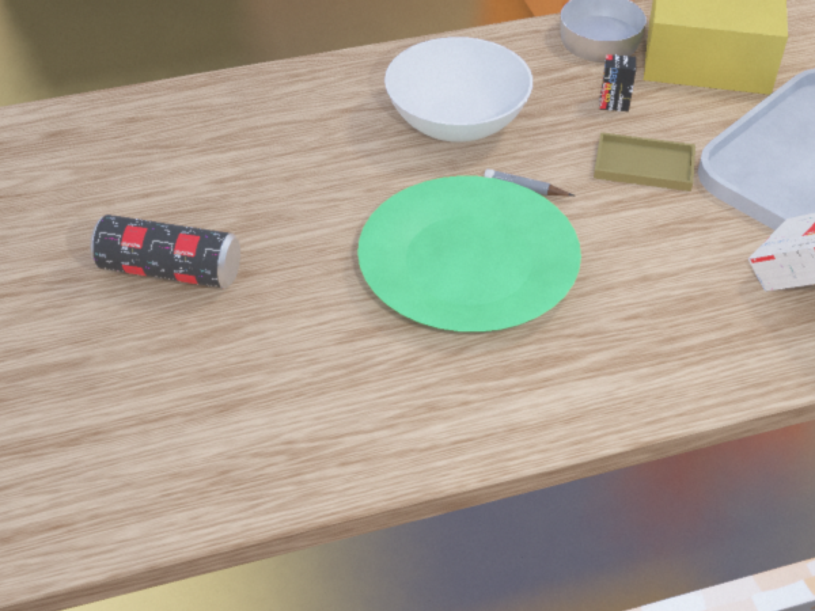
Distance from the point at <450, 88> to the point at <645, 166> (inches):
9.6
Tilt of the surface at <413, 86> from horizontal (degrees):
50
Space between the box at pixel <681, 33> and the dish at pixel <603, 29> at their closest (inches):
0.2
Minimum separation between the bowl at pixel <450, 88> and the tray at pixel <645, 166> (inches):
3.5
